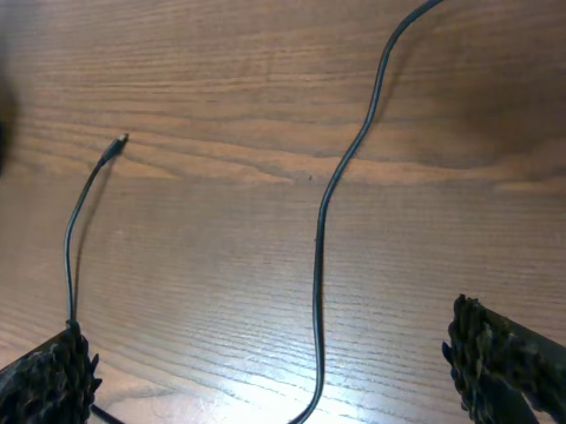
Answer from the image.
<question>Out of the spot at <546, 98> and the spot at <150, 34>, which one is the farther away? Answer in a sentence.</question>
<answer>Depth comparison of the spot at <546, 98> and the spot at <150, 34>: the farther is the spot at <150, 34>.</answer>
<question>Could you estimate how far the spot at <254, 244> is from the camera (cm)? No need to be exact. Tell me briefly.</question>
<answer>The spot at <254, 244> sits 30 cm from the camera.</answer>
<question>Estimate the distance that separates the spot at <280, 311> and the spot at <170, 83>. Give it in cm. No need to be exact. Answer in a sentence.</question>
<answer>The real-world distance between the spot at <280, 311> and the spot at <170, 83> is approximately 22 cm.</answer>
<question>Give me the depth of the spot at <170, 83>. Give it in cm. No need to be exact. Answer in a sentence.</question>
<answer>The distance between the lens and the spot at <170, 83> is 34 cm.</answer>
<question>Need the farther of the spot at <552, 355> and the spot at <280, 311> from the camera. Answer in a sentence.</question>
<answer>Depth comparison of the spot at <552, 355> and the spot at <280, 311>: the farther is the spot at <280, 311>.</answer>
